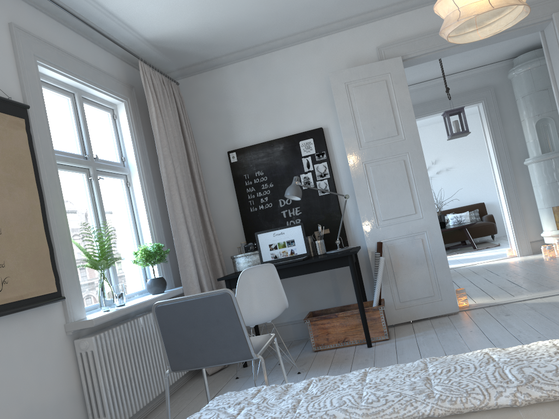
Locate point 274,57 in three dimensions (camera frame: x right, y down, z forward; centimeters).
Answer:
(-5, -156, 467)

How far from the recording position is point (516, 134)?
7.02 metres

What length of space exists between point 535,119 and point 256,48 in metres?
4.13

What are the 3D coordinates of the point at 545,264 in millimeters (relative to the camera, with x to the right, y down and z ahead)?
(3221, 558, 5870)

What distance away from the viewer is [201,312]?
2.30 m

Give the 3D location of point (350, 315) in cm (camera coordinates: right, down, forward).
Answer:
(57, 78, 390)

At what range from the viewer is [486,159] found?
1083cm

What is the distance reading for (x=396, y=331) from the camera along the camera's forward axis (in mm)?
4099

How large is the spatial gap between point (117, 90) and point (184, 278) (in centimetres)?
161

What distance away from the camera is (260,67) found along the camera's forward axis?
4.69m

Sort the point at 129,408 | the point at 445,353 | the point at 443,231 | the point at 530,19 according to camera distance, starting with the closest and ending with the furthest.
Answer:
the point at 129,408 < the point at 445,353 < the point at 530,19 < the point at 443,231

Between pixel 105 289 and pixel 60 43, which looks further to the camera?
pixel 60 43

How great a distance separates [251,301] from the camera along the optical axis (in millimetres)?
3369

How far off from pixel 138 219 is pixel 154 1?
1.66 m

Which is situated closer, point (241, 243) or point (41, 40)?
point (41, 40)

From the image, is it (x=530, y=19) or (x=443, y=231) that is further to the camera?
(x=443, y=231)

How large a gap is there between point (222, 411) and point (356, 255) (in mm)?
3253

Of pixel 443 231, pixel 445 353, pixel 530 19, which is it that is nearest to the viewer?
pixel 445 353

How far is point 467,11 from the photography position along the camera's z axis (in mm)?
1741

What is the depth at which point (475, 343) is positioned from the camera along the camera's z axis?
3.28 m

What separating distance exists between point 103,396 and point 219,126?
112 inches

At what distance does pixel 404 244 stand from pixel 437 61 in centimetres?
322

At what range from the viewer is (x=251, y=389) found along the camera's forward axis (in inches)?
50.6
